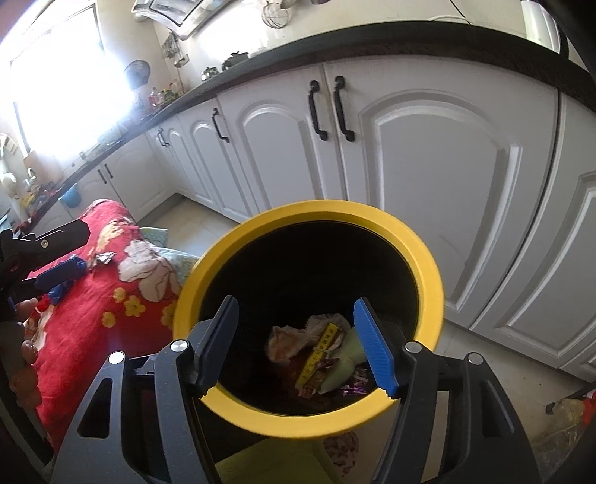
Seen from the camera, point (x=120, y=237) lies at a depth of ten inches.
In this image, the depth of point (x=234, y=184) is roughly thirty-four inches.
A straight line from point (x=275, y=338) to point (x=233, y=289) would be four inches long.
